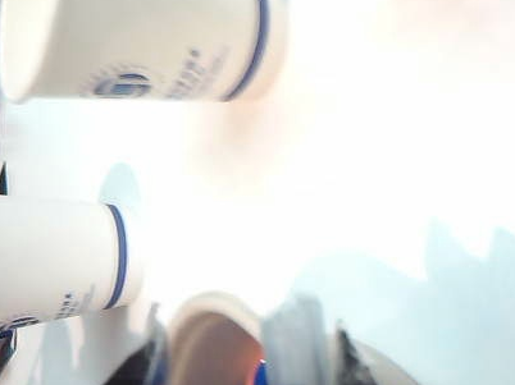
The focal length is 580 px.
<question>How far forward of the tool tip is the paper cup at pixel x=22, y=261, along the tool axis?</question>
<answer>Around 12 centimeters.</answer>
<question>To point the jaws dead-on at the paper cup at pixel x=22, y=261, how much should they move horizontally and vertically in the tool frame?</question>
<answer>12 centimeters left; 11 centimeters down.</answer>
